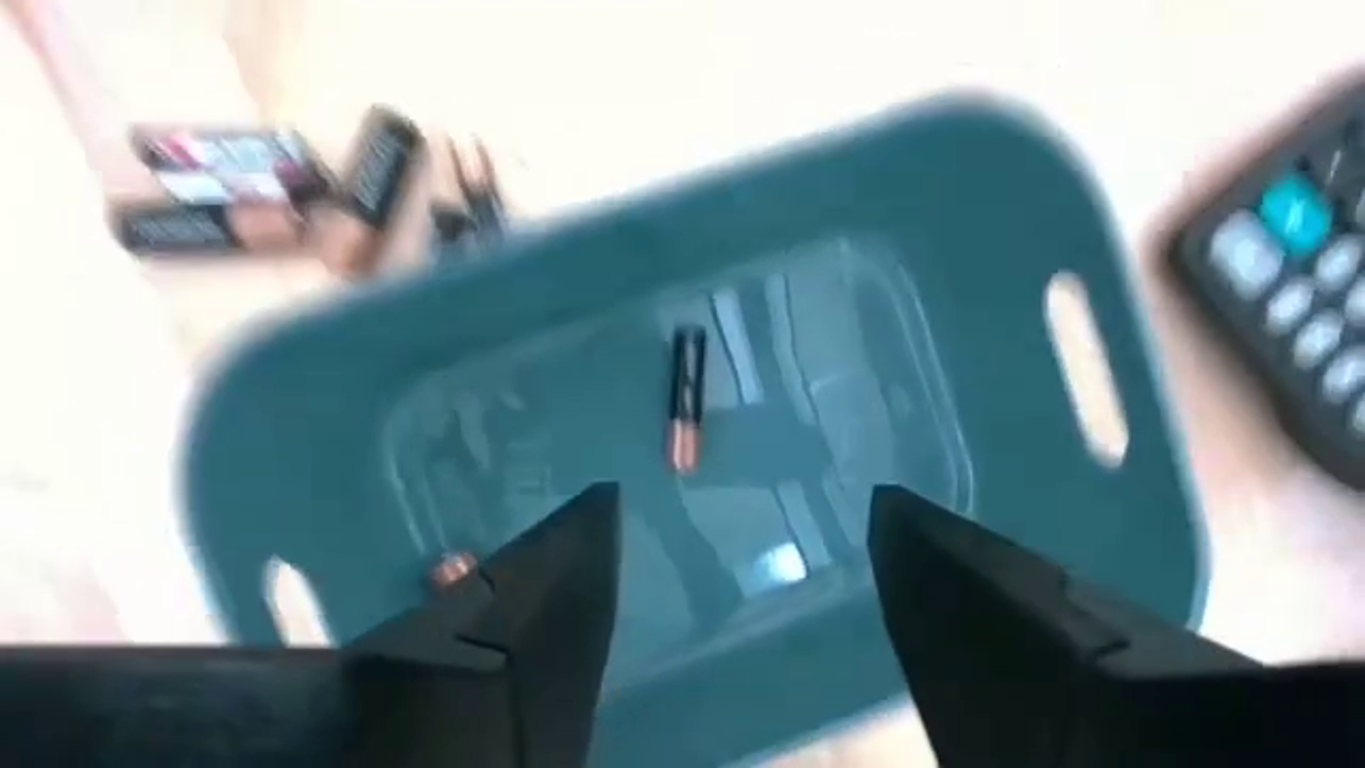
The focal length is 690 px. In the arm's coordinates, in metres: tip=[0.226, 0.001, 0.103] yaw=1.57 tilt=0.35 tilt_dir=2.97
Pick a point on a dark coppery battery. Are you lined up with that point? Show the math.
Dark coppery battery: pixel (683, 395)
Spot straight below the gripper: (698, 441)
Error right in the image ≈ -0.005 m
Error up in the image ≈ 0.015 m
Image right, in the arm's axes = (cos(yaw), sin(yaw)) = (cos(1.57), sin(1.57)) = (0.001, 1.000)
Image up, in the arm's axes = (-sin(yaw), cos(yaw)) = (-1.000, 0.001)
Move = error right * image right + error up * image up = -0.005 * (0.001, 1.000) + 0.015 * (-1.000, 0.001) = (-0.015, -0.005) m
Goal = tip + move = (0.226, 0.001) + (-0.015, -0.005) = (0.211, -0.004) m
Length of the move = sqrt((-0.015)^2 + (-0.005)^2) = 0.016 m
Lined up (within 0.02 m)? 0.016 < 0.02, so yes
